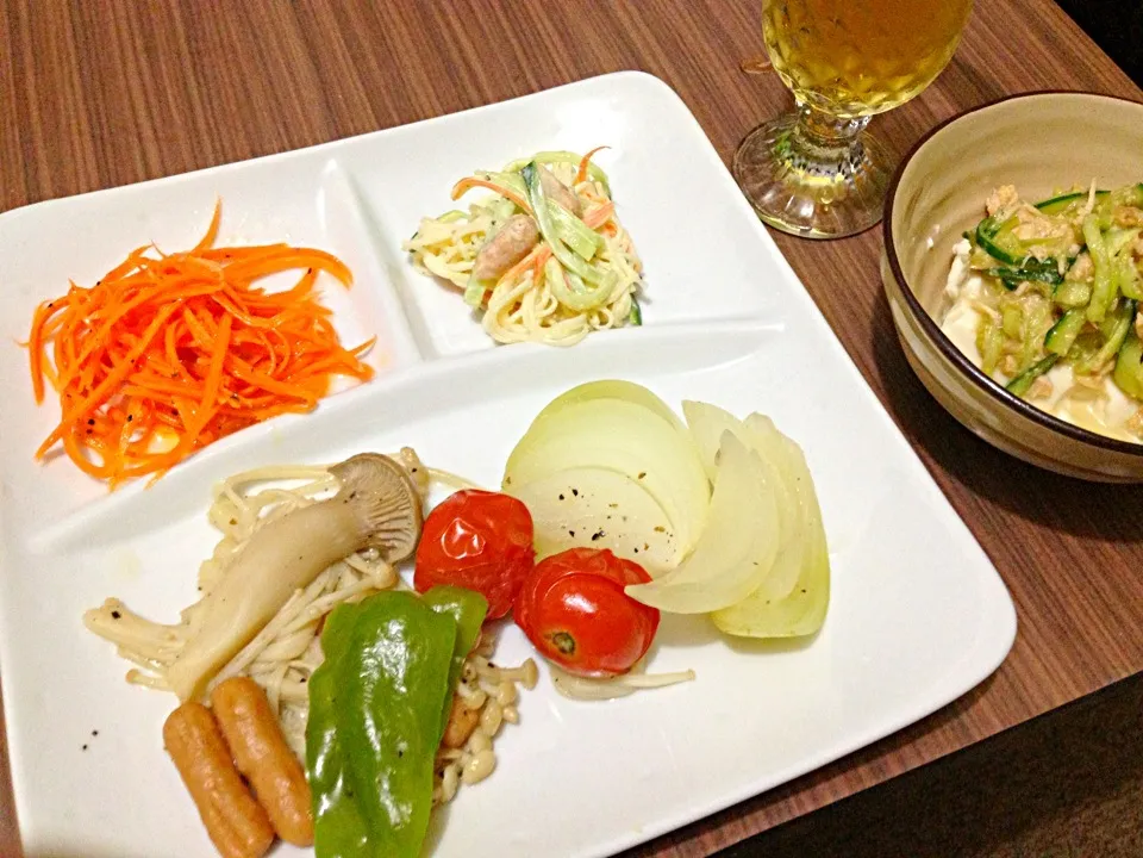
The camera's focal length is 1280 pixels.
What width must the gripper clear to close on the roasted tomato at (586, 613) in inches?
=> 1.1in
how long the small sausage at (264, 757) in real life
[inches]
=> 1.6in
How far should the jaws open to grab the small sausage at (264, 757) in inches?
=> 0.5in
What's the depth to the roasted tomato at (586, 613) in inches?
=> 11.5in
